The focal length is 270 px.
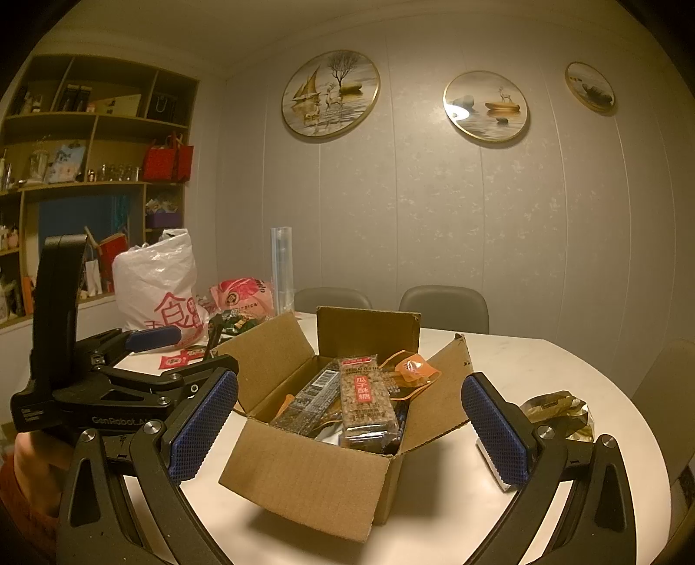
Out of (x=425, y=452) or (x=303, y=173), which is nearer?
(x=425, y=452)

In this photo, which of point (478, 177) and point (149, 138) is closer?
point (478, 177)

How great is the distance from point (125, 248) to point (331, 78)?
1.483m

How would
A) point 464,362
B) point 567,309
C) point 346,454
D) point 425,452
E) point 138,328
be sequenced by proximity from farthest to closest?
point 567,309 > point 138,328 > point 425,452 > point 464,362 > point 346,454

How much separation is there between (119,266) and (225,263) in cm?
126.3

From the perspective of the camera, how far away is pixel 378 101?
3.505 ft

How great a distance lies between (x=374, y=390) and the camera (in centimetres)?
24.1

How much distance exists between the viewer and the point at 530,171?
871 mm

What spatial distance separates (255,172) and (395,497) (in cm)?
169.1

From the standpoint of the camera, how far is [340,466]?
0.170m

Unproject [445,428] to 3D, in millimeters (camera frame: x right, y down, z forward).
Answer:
(67, 90, 157)

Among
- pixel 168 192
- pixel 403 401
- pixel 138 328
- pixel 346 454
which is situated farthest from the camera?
pixel 168 192

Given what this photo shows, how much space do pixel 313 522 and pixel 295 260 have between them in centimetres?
140.0

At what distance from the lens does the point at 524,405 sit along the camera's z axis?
25.9 cm

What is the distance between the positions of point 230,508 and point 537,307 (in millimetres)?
1261

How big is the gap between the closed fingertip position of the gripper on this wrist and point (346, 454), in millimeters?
96

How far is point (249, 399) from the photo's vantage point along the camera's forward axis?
0.762 feet

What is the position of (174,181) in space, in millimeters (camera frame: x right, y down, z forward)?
(-1077, -717, 1304)

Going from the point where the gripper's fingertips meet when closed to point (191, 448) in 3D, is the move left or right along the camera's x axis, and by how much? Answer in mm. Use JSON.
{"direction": "left", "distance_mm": 50}

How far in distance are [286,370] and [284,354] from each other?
0.067ft

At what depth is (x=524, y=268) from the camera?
3.207ft

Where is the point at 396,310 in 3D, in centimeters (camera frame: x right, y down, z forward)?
(23.8, 6.9, 126.9)

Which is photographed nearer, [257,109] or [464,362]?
[464,362]

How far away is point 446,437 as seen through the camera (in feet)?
1.077

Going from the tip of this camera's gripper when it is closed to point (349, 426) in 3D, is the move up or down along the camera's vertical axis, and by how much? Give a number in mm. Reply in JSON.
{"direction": "down", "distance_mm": 66}

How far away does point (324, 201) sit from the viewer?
1322 millimetres

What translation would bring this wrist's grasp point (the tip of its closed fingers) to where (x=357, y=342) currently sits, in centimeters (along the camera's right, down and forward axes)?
(1.2, 2.3, 20.5)
